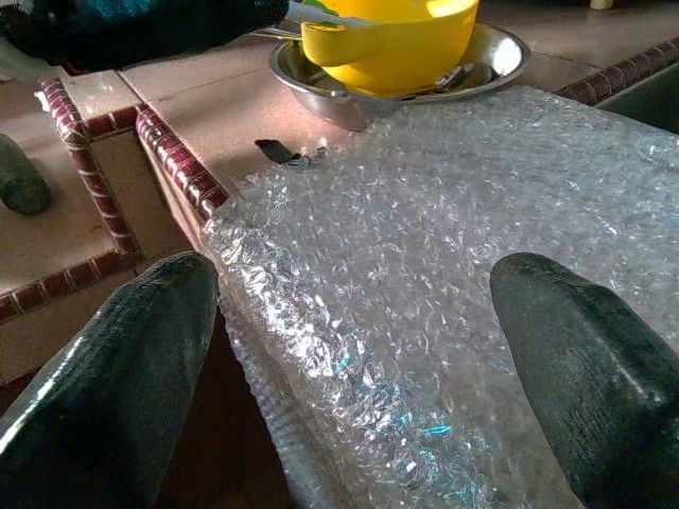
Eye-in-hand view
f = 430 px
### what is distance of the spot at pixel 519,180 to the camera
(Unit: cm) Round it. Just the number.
17

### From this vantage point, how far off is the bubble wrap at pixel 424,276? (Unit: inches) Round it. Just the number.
6

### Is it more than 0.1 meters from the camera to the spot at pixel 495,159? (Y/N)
Y.

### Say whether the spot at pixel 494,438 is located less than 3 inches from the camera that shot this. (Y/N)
N.

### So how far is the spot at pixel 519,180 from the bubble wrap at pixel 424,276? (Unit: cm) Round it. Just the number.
6

